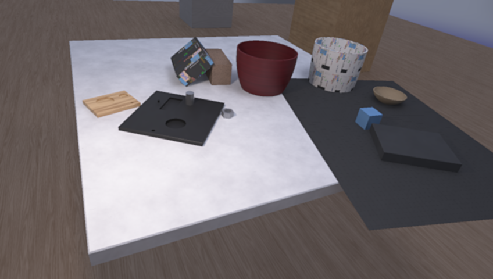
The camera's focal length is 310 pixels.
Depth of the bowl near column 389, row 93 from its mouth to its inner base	0.023 m
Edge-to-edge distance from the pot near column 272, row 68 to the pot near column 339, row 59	0.081 m
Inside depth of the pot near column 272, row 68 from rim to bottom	0.107 m
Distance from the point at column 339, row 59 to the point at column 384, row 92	0.188 m
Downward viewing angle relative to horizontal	33°
